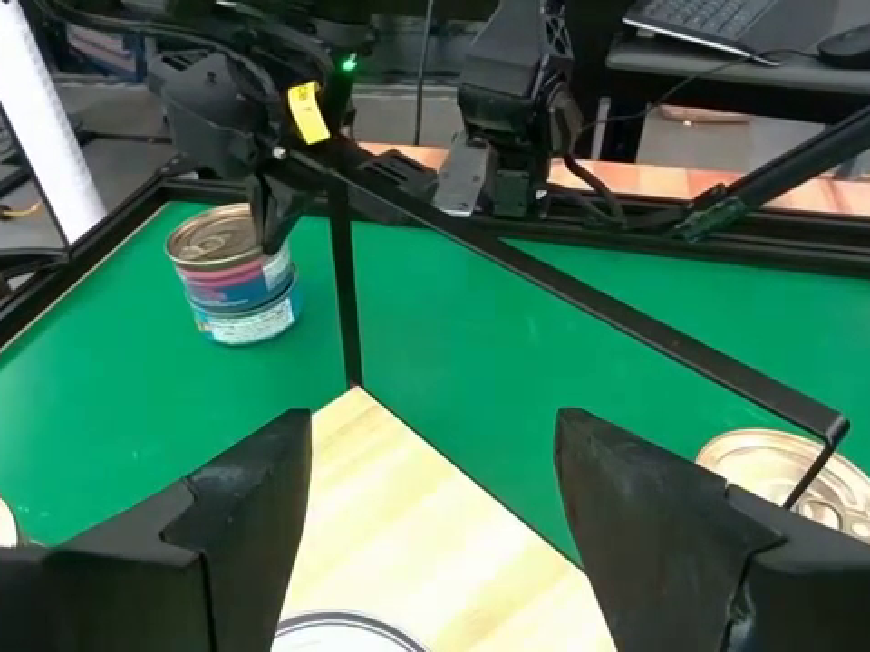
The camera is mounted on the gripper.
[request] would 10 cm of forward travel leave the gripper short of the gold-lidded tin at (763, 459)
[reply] yes
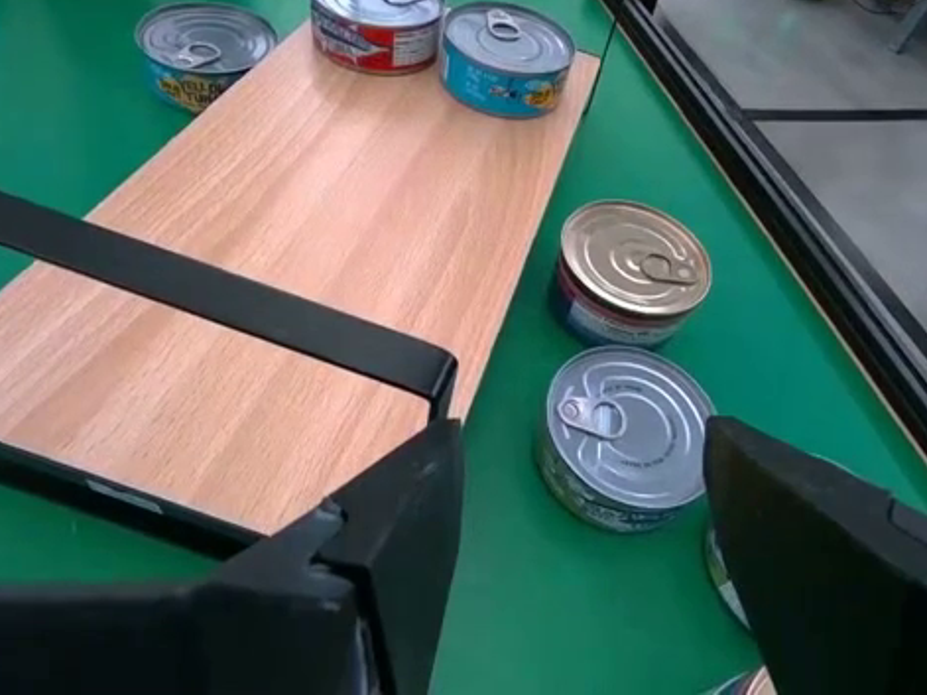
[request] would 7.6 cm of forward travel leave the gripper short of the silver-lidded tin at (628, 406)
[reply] yes
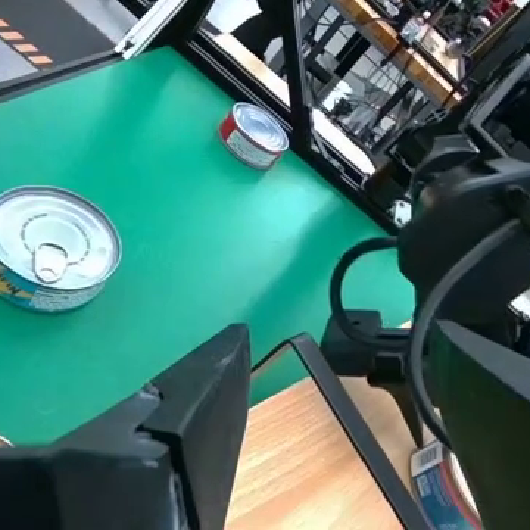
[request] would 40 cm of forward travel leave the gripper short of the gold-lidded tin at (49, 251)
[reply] no
